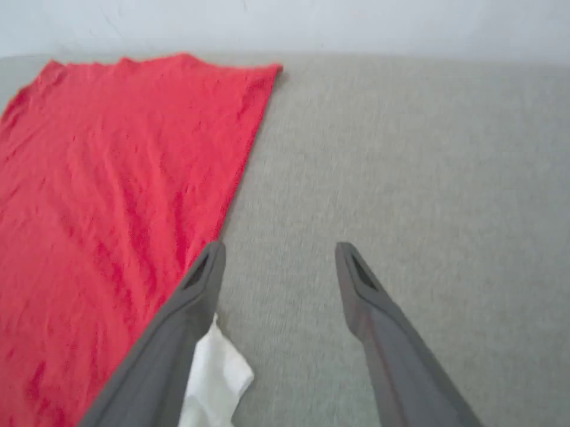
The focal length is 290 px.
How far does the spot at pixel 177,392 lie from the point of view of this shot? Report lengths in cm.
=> 6.7 cm
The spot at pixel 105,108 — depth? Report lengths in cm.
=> 33.8 cm
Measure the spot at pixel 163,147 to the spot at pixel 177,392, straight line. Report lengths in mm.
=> 267 mm
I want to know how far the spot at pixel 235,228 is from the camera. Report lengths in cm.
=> 23.9 cm
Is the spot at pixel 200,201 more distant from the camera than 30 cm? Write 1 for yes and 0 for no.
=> 0
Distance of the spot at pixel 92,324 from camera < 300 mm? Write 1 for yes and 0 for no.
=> 1
